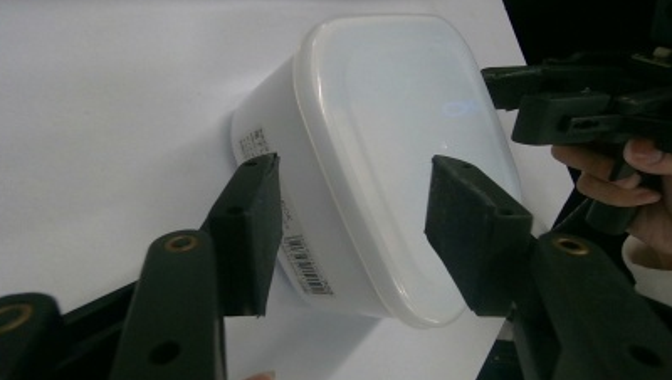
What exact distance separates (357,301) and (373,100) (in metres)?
0.07

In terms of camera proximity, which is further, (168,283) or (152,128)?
(152,128)

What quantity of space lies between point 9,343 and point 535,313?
8.9 cm

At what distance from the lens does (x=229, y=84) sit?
164mm

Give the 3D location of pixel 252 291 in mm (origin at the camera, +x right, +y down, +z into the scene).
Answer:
(-17, 21, 76)

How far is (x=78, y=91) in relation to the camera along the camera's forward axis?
122mm

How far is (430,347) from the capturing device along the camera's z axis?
22.2cm

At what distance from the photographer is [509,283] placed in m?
0.08

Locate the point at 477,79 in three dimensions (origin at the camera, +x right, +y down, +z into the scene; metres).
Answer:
(0.072, -0.056, 0.185)

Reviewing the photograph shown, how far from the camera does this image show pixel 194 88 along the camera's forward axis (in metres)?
0.15

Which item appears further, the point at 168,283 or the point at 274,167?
the point at 274,167

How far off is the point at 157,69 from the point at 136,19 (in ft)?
0.07

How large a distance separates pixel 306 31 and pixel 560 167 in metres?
0.42

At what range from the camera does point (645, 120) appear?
16.8 cm

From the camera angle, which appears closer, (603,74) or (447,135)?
(447,135)

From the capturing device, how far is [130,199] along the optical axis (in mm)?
125

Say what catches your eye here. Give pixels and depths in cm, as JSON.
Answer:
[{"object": "lid", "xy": [404, 125], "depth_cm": 13.3}]

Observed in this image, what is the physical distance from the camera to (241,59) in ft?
0.56
